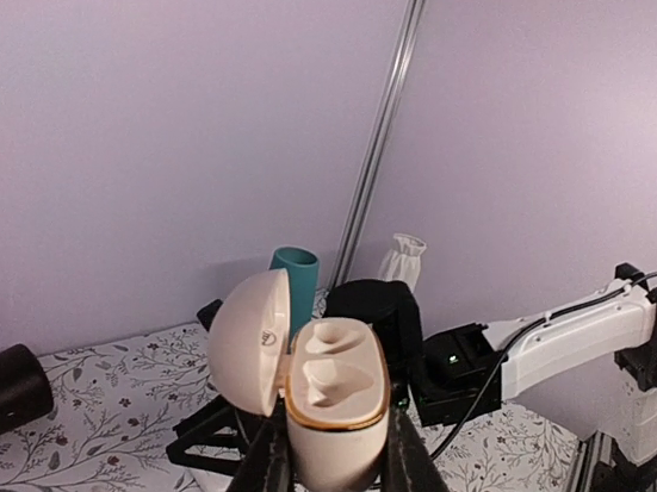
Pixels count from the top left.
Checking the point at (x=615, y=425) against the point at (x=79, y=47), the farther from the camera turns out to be the point at (x=615, y=425).
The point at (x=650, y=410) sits 0.366 m from the camera.
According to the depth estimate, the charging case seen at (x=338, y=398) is 0.080 m from the camera.
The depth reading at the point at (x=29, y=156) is 0.413 m.
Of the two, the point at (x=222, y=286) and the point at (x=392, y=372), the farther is the point at (x=222, y=286).
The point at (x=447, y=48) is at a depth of 0.814 m.
